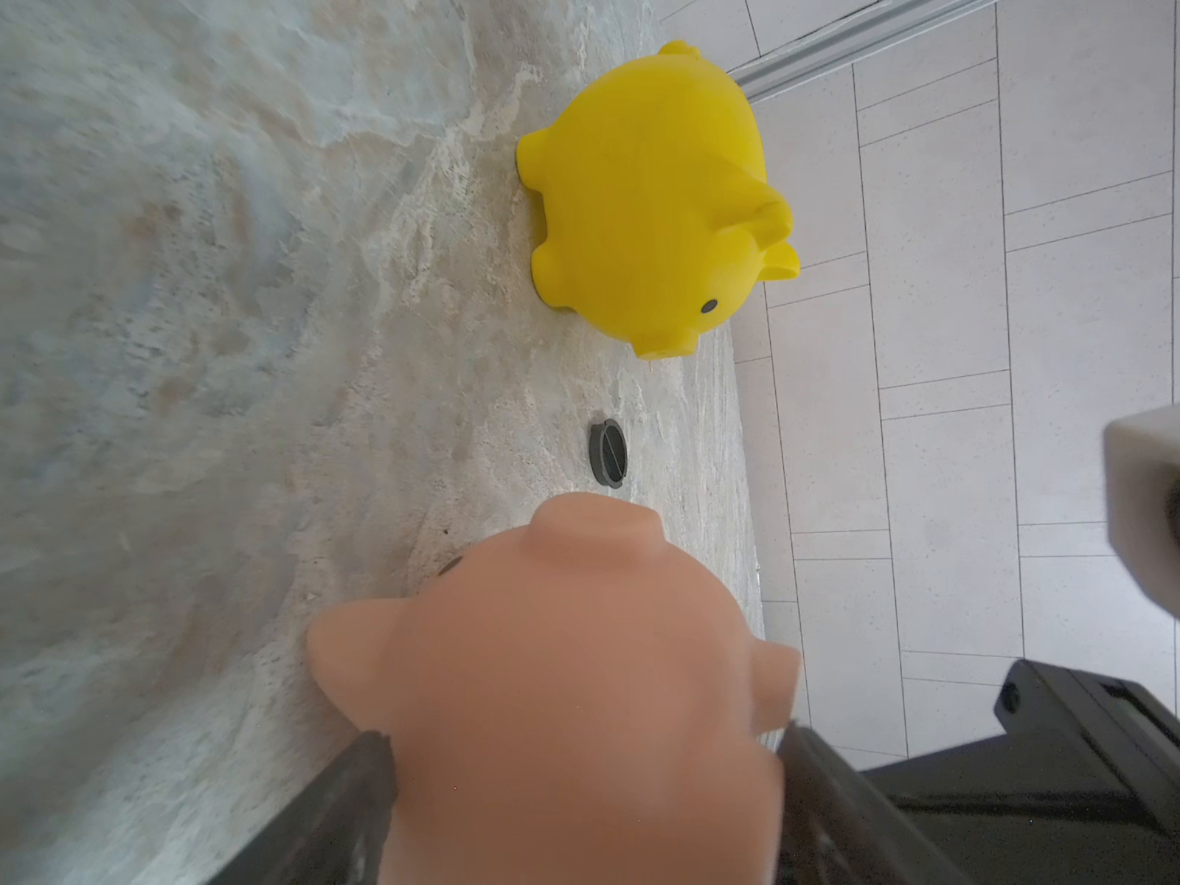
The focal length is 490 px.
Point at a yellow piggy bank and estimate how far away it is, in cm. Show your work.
Position in the image: (667, 216)
Opposite edges: (532, 266), (764, 160)
Size in the image = sqrt((764 - 532)^2 + (266 - 160)^2) = 255 px
Real size: about 10.6 cm
Depth = focal length * real size / size in the image = 490 * 10.6 / 255 = 20.4 cm
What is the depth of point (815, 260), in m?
0.646
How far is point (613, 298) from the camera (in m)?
0.219
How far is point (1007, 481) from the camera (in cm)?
59.8
